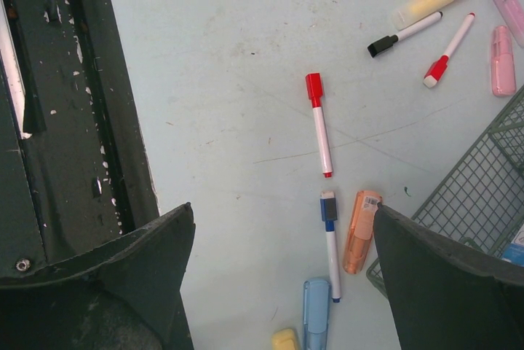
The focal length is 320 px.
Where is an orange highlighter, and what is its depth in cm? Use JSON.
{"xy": [368, 198], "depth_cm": 31.9}
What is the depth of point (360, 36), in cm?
34.0
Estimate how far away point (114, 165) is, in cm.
27.8
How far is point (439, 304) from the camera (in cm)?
8.5
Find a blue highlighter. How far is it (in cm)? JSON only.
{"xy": [316, 287], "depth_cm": 30.3}
